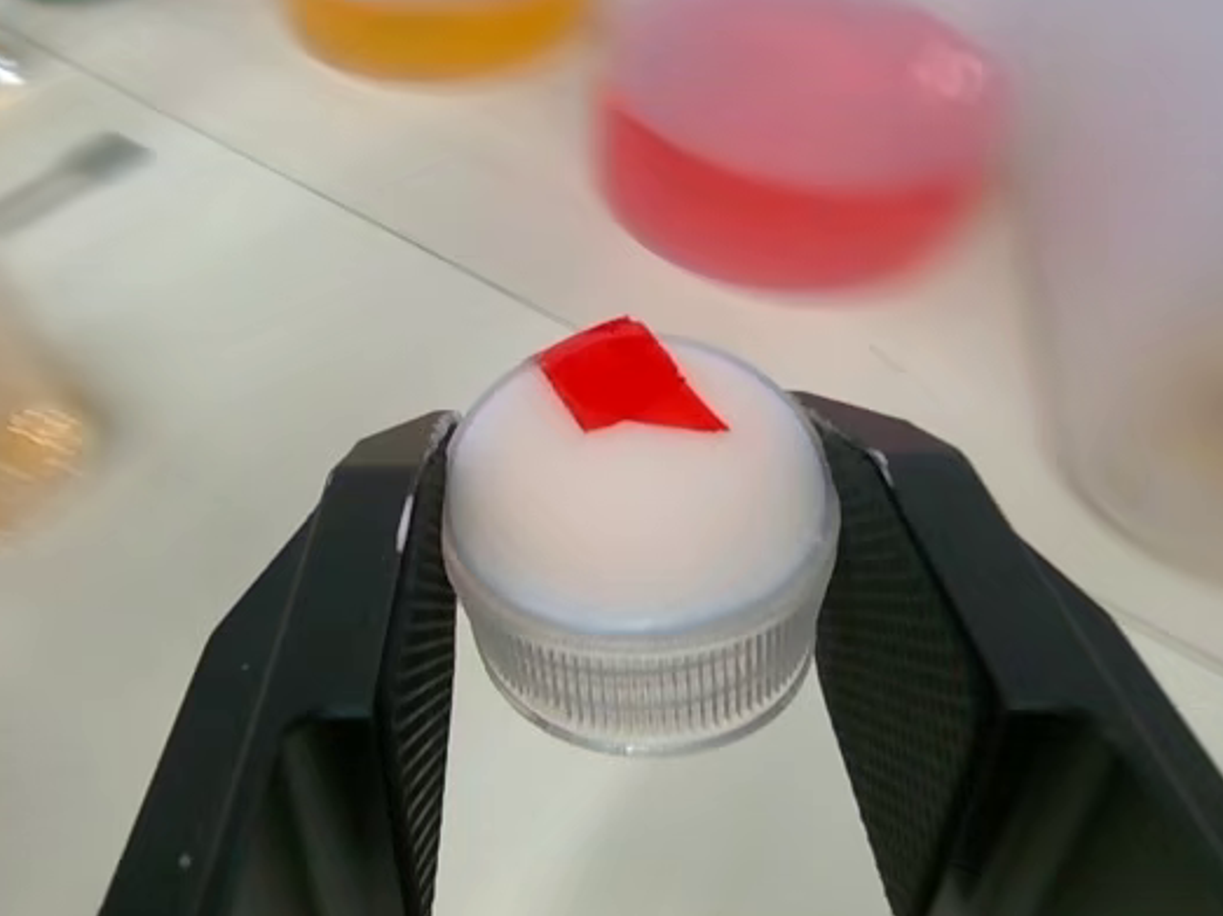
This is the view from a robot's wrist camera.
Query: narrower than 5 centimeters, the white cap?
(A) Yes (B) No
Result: A
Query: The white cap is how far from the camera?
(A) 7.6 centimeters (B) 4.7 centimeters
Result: A
